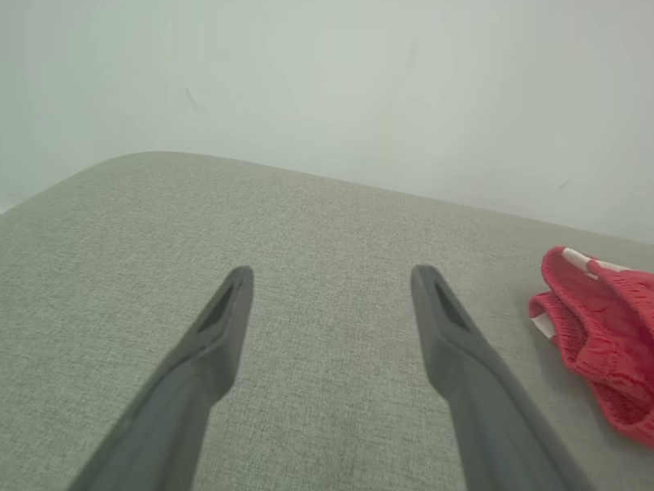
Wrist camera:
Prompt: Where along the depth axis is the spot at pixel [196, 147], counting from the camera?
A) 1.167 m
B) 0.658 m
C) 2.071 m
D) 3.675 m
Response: B) 0.658 m

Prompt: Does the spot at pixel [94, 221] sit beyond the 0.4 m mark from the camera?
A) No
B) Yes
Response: A) No

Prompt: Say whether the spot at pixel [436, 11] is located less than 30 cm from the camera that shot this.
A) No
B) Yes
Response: A) No

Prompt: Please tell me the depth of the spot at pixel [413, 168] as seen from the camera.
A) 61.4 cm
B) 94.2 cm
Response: A) 61.4 cm

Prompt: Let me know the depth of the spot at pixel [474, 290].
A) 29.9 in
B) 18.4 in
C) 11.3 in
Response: C) 11.3 in

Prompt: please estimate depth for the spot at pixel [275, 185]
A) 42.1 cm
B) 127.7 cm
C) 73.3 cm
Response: A) 42.1 cm

